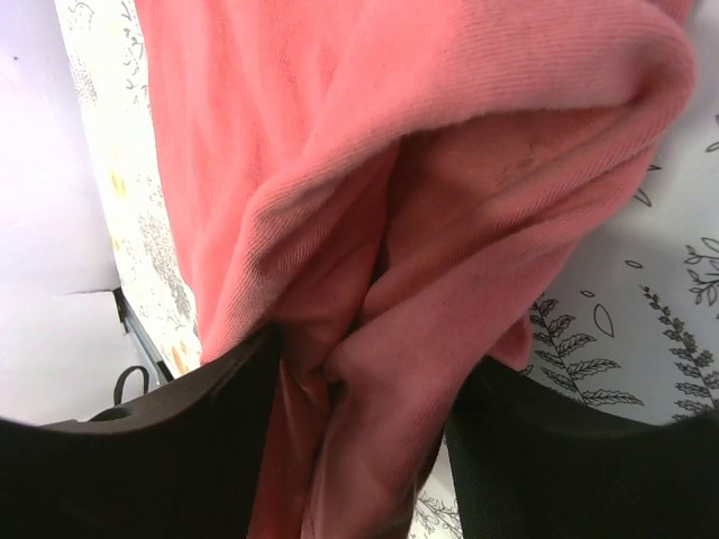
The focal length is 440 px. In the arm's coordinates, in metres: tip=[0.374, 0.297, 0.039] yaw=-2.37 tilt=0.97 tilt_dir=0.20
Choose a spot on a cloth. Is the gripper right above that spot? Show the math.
Cloth: at (385, 171)
Where the gripper would land: (355, 331)
Error right in the picture ≈ 0.020 m
Error up in the picture ≈ 0.057 m
Picture right, in the arm's axes = (cos(yaw), sin(yaw)) = (cos(-2.37), sin(-2.37)) = (-0.717, -0.697)
Picture up, in the arm's axes = (-sin(yaw), cos(yaw)) = (0.697, -0.717)
Move = error right · picture right + error up · picture up = 0.020 · (-0.717, -0.697) + 0.057 · (0.697, -0.717) = (0.025, -0.055) m
Goal = tip + move = (0.374, 0.297) + (0.025, -0.055) = (0.399, 0.242) m
Distance to move = √(0.025² + (-0.055)²) = 0.060 m
Lined up (within 0.02 m)? 0.060 ≥ 0.02, so no
